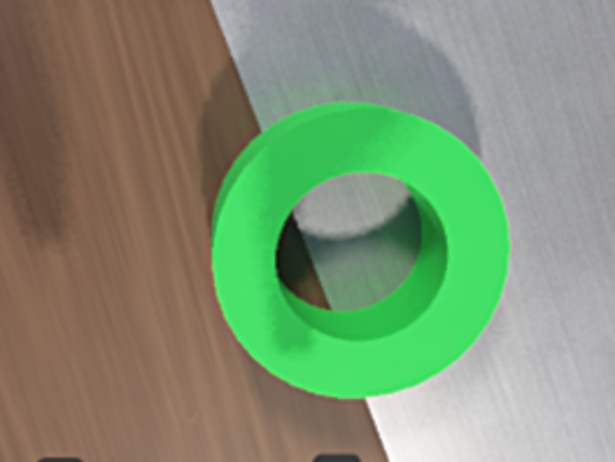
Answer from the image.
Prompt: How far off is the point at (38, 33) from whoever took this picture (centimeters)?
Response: 16.5 cm

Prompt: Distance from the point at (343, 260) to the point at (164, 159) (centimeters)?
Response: 4.2 cm

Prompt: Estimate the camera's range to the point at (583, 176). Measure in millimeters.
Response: 184 mm

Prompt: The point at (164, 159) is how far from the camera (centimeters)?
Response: 17.4 cm

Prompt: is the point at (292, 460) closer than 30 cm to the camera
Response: Yes

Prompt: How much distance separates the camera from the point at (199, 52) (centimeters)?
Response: 17.0 cm

